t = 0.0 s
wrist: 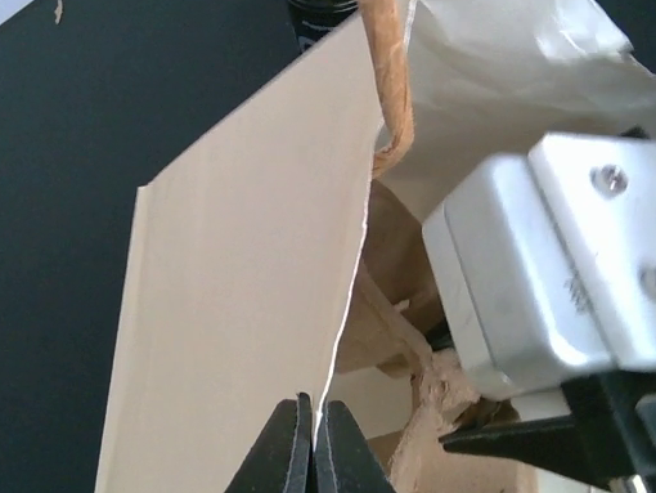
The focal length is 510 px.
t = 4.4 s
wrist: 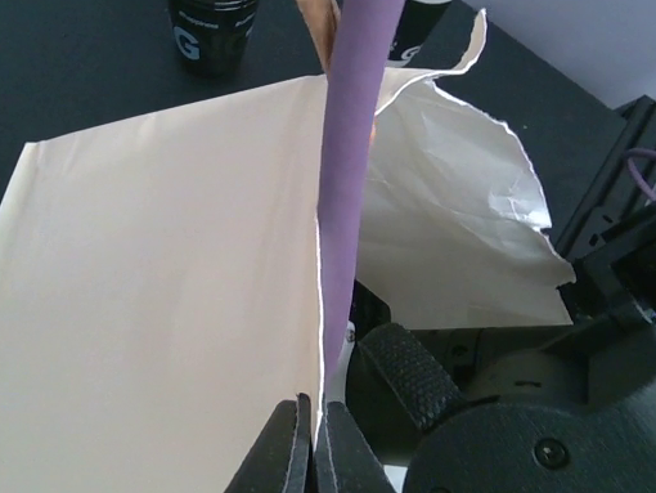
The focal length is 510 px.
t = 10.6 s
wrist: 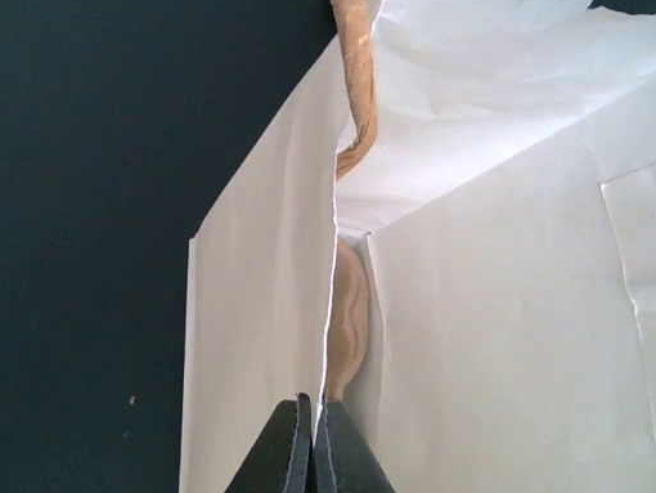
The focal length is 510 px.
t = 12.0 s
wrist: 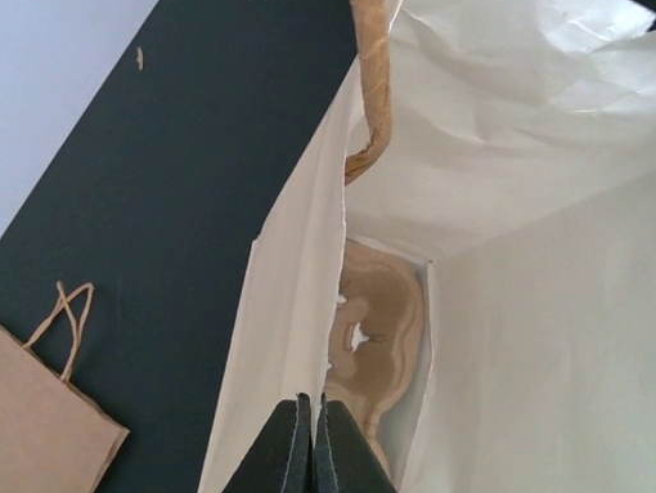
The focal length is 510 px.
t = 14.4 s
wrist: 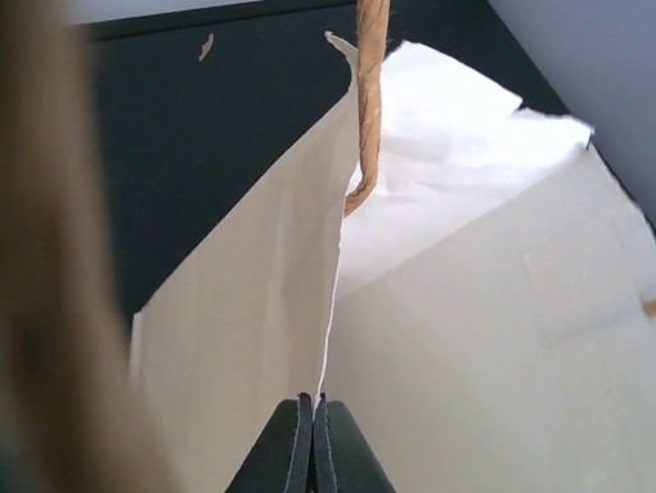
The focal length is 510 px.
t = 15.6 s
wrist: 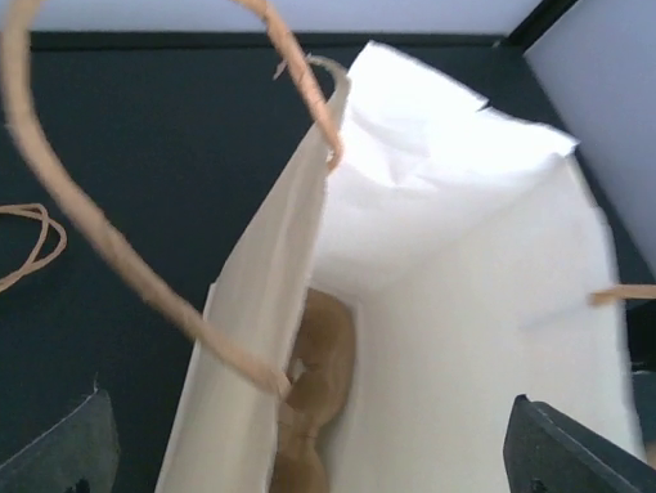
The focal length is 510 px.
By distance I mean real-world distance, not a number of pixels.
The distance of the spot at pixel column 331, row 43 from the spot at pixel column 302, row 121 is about 14.2cm.
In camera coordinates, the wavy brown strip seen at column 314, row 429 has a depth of 36.7cm.
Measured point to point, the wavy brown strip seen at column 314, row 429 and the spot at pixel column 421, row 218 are 18.1cm apart.
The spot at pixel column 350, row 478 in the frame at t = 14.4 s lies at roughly 6.2cm from the camera.
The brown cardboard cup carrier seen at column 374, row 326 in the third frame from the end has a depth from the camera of 31.1cm.
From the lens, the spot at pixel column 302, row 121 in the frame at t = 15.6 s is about 52.8cm away.
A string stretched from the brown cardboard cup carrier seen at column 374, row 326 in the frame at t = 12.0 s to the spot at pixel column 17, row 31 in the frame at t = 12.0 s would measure 53.2cm.
